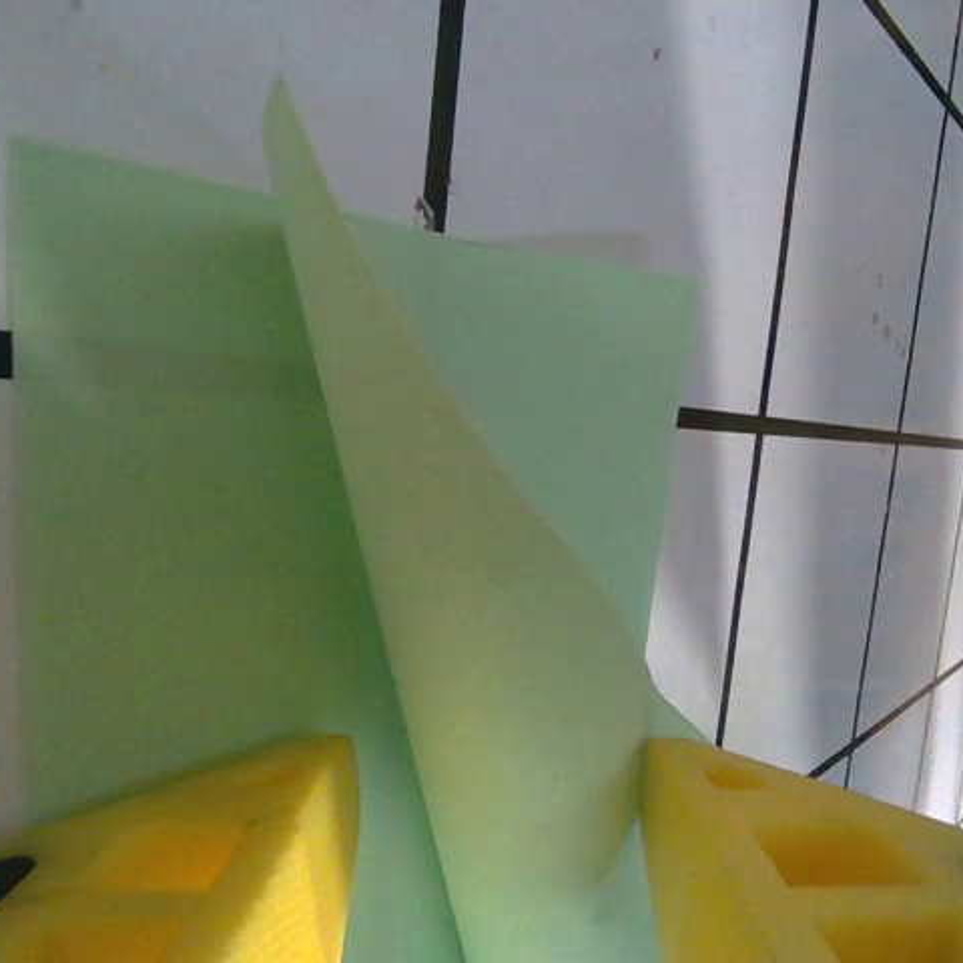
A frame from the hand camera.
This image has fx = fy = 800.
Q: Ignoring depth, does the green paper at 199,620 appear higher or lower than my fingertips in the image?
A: Higher
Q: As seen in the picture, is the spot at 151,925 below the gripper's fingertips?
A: Yes
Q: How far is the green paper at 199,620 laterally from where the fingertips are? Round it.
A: Left 3 centimetres
